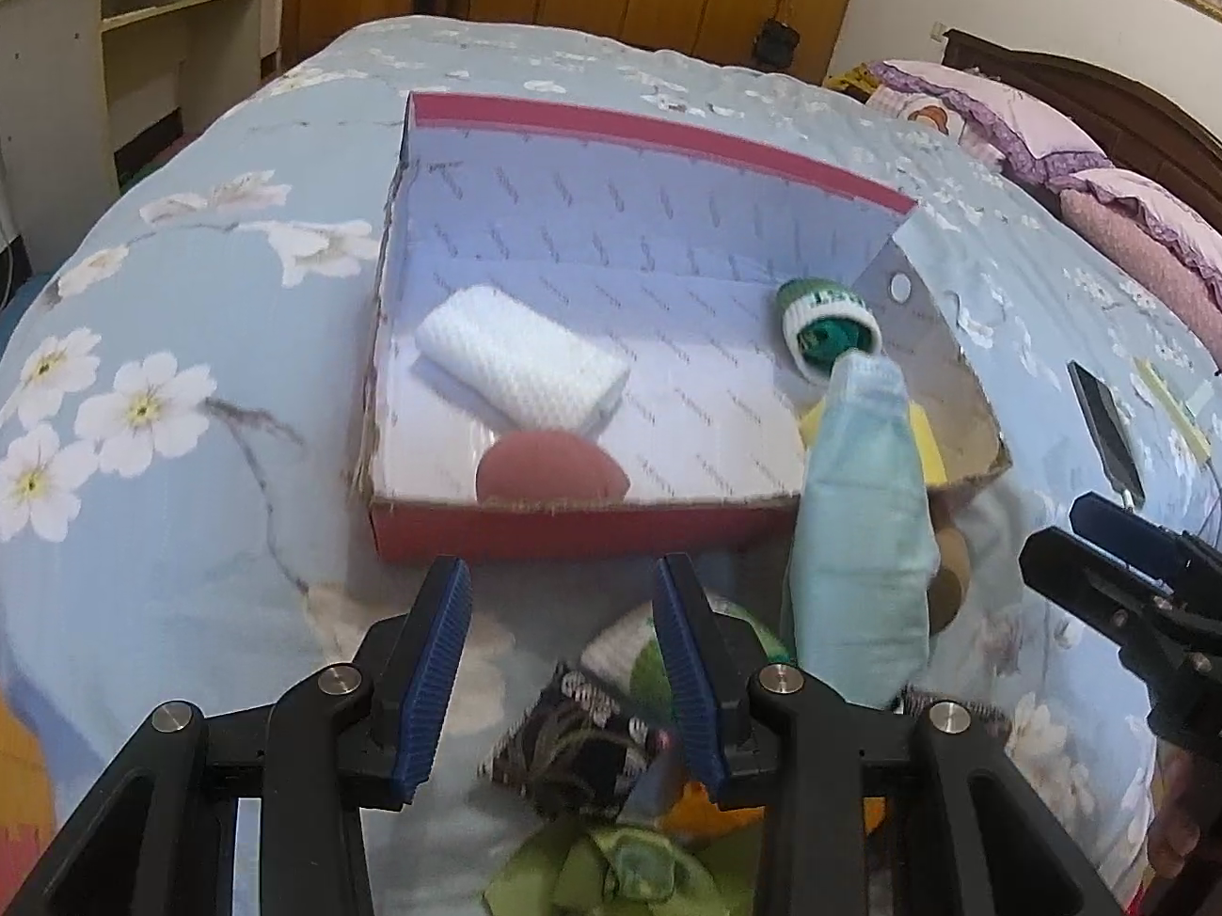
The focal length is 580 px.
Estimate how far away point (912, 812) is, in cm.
5.5
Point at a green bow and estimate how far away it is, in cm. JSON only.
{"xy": [622, 889], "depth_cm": 12.7}
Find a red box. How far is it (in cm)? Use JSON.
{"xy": [564, 538], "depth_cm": 17.9}
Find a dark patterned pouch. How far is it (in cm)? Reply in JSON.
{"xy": [575, 750], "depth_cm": 13.6}
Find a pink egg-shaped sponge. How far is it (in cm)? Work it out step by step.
Position in the image: (550, 469)
Opposite edges: (478, 467), (620, 467)
Apparent size = 620 - 478 = 142 px
Physical size ≈ 4.8 cm
Distance from the camera = focal length * physical size / apparent size = 580 * 4.8 / 142 = 19.6 cm
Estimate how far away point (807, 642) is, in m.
0.158
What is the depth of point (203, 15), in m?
1.370
